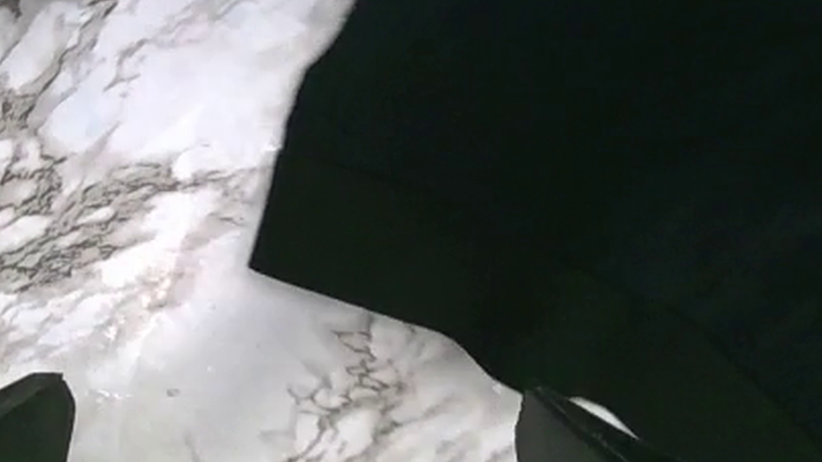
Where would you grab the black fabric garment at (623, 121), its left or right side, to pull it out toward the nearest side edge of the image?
right
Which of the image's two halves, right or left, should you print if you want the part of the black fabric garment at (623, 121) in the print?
right
